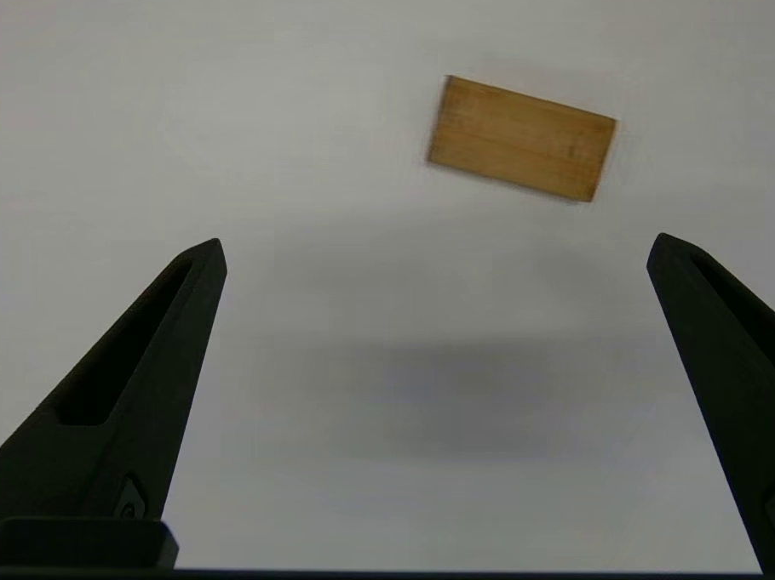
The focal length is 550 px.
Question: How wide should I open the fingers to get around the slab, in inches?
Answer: 1.3in

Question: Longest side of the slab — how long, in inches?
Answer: 2.6in

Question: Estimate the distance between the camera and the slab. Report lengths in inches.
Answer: 8.1in

